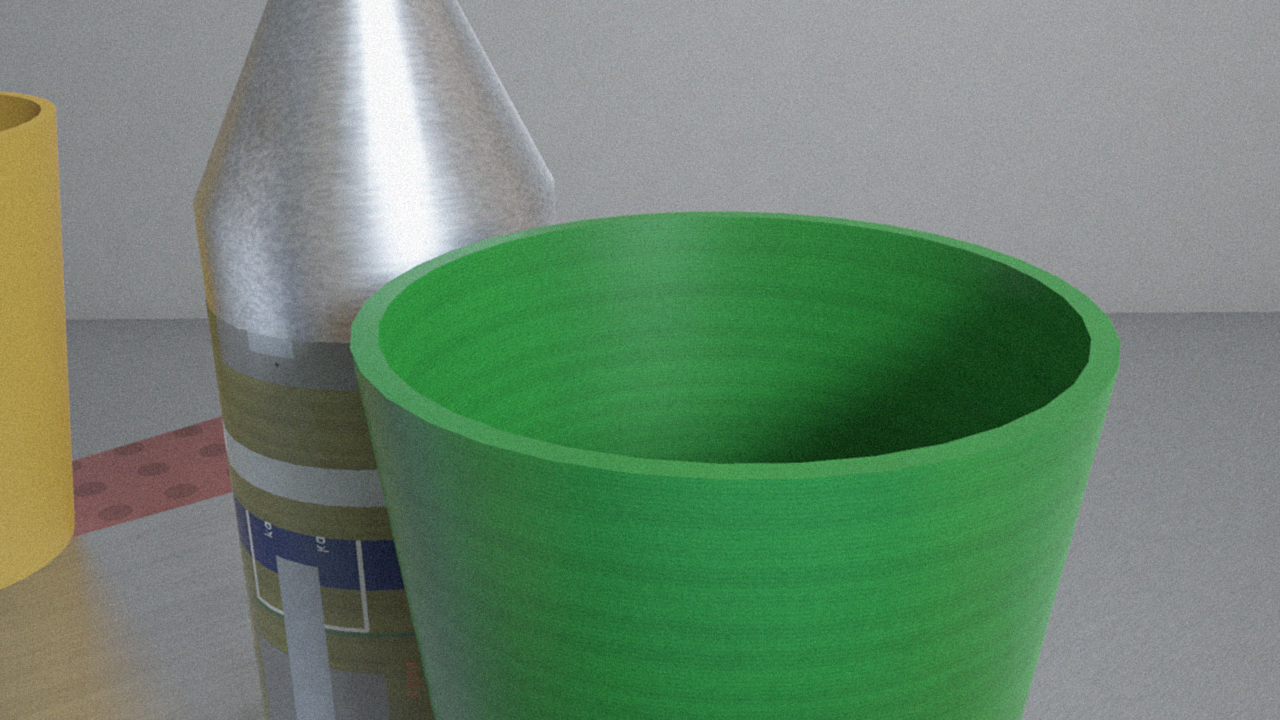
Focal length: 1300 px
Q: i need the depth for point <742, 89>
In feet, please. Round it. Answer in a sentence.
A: In this image, the depth of point <742, 89> is roughly 8 feet.
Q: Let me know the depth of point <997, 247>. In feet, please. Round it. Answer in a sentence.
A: The range from the camera to point <997, 247> is 8 feet.
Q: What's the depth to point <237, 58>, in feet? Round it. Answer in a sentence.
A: In this image, the depth of point <237, 58> is roughly 8 feet.
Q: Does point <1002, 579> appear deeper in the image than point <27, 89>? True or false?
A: False.
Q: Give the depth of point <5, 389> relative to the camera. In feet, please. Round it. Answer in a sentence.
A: Point <5, 389> is at a depth of 1 foot.
